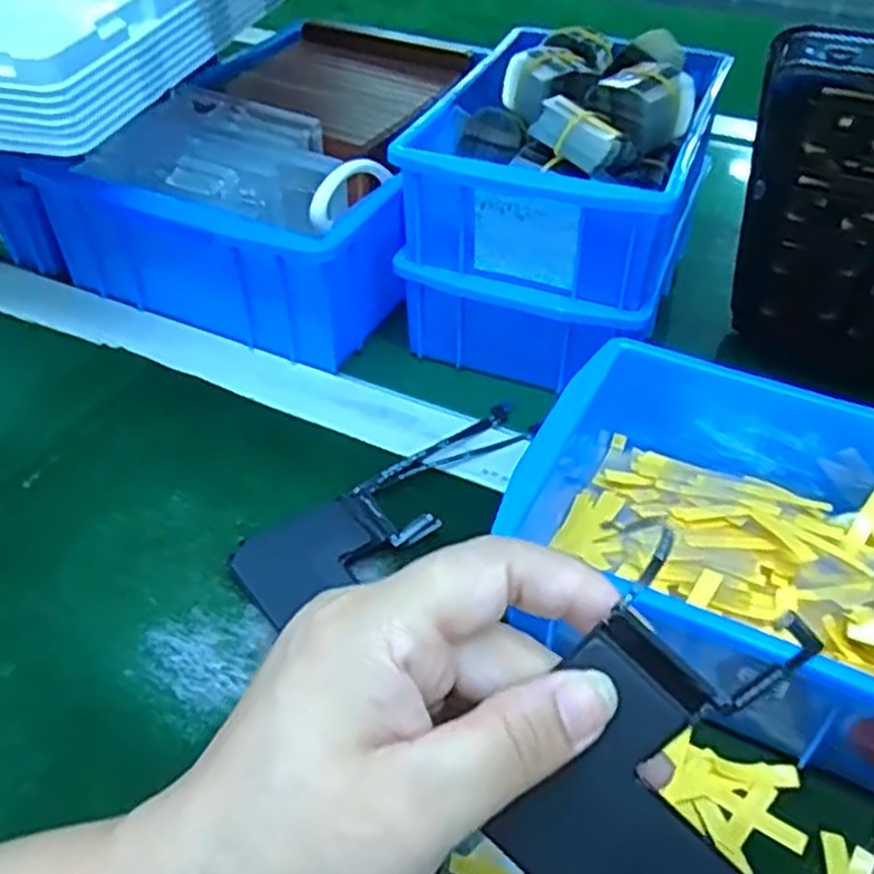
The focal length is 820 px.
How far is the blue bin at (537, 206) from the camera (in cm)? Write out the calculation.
Endpoints: (389, 144), (684, 211)
Actual size ≈ 15.9 cm
Size in the image = √((684 − 389)² + (211 − 144)²) = 303 px
Depth = focal length × actual size ÷ size in the image = 820 × 15.9 ÷ 303 = 43.0 cm
